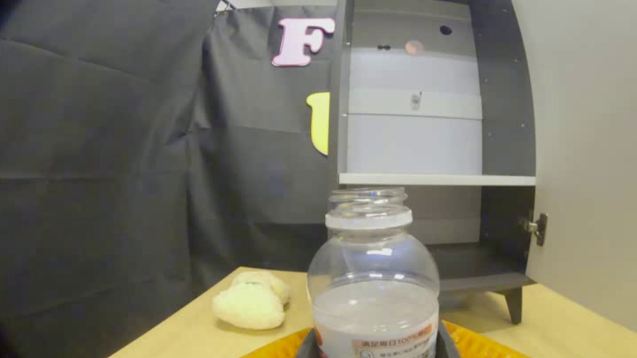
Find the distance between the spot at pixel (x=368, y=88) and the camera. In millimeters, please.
706 millimeters.
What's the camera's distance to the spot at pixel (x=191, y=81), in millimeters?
1107 millimeters.
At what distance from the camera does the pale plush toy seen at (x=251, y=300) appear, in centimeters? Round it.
50 centimeters.
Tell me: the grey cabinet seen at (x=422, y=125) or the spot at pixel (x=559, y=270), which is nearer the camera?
The spot at pixel (x=559, y=270).
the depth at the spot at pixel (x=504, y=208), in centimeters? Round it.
52 centimeters.
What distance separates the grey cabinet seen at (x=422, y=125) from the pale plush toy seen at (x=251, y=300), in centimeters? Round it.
62 centimeters.
